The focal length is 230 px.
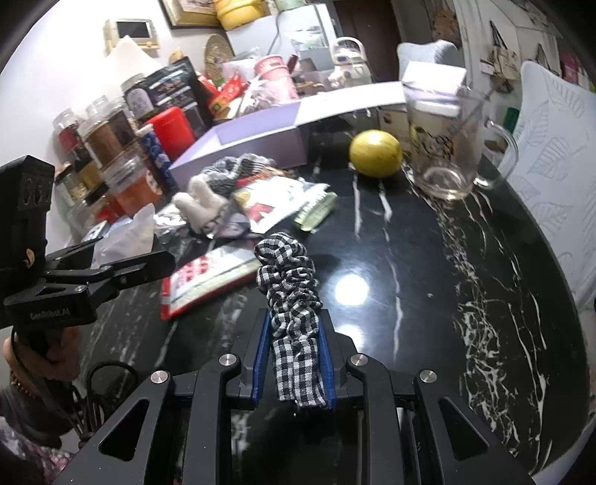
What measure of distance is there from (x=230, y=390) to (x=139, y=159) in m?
0.406

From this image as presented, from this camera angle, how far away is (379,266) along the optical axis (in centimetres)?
16.6

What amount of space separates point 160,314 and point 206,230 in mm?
105

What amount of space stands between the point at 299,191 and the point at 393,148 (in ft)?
0.404

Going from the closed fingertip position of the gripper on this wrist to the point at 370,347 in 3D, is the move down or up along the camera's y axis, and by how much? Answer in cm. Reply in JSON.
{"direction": "down", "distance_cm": 2.1}

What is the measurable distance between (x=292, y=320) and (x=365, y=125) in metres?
0.409

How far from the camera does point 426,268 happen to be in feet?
0.499

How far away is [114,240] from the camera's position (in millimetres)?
132

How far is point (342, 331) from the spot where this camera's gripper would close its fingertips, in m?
0.036

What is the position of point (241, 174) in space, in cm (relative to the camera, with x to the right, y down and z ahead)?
(-6.0, -9.4, 25.4)

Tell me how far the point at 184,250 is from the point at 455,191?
0.302 metres

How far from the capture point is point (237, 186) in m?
0.243

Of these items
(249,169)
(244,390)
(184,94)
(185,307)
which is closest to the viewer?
(244,390)

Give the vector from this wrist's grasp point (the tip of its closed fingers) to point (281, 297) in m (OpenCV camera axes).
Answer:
(-0.007, -0.015, -0.015)

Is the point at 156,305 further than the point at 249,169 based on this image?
No

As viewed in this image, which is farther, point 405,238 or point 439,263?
point 405,238

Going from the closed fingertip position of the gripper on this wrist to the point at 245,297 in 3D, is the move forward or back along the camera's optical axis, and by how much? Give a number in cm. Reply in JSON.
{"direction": "forward", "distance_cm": 5.2}

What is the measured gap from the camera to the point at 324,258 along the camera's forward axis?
18.6 centimetres

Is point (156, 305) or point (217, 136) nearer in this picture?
point (156, 305)

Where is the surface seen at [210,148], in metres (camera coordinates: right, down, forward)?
(-0.187, -0.239, 0.453)

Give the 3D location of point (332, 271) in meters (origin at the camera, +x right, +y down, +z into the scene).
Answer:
(0.030, 0.013, 0.176)

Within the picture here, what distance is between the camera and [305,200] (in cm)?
15.7

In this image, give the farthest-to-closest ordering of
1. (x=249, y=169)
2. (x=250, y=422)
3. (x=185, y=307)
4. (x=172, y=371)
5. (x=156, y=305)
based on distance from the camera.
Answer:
(x=249, y=169) > (x=156, y=305) > (x=185, y=307) > (x=172, y=371) > (x=250, y=422)

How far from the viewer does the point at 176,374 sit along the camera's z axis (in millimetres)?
146

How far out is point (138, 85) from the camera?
29.0 centimetres

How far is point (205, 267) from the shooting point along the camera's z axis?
205mm

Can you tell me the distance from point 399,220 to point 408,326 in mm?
103
